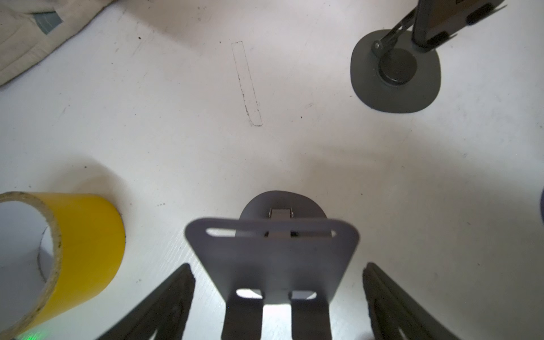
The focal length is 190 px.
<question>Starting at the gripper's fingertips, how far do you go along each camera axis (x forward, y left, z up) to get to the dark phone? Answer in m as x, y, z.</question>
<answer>(0.019, -0.100, 0.135)</answer>
